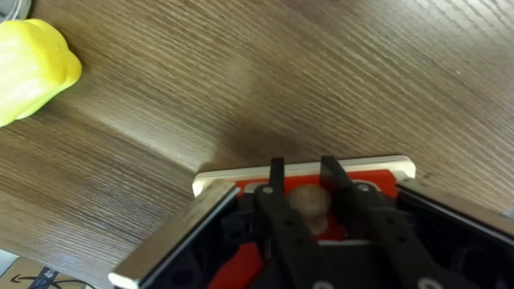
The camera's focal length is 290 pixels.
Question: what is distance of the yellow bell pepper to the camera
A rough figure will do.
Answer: about 148 mm

